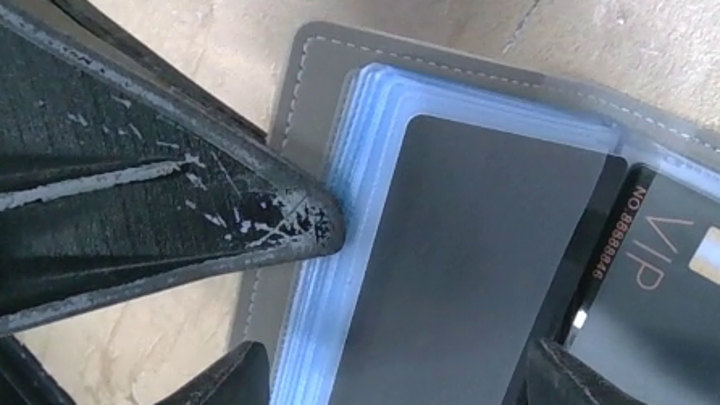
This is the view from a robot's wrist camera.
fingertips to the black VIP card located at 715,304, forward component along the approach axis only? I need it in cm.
1.4 cm.
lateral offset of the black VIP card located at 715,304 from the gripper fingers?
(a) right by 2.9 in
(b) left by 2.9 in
a
